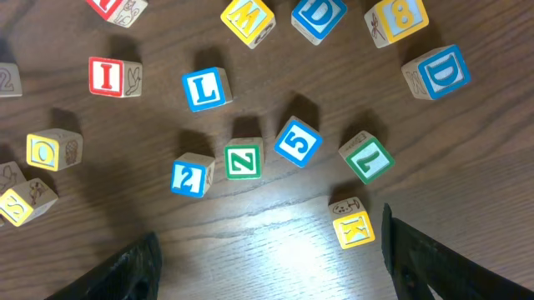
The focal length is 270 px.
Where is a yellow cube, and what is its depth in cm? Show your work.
Location: (349, 216)
Edge pixels: (344, 200), (359, 245)
Apparent size = sqrt((359 - 344)^2 + (245 - 200)^2) = 47 px
Real size ≈ 4.1 cm
Distance = focal length * real size / apparent size = 270 * 4.1 / 47 = 23.6 cm
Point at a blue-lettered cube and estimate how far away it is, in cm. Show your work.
Location: (299, 141)
Edge pixels: (281, 131), (314, 153)
Apparent size = sqrt((314 - 281)^2 + (153 - 131)^2) = 40 px
Real size ≈ 3.2 cm
Distance = focal length * real size / apparent size = 270 * 3.2 / 40 = 21.6 cm
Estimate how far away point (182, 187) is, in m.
0.24
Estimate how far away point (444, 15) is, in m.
0.22
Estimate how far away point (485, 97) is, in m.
0.23
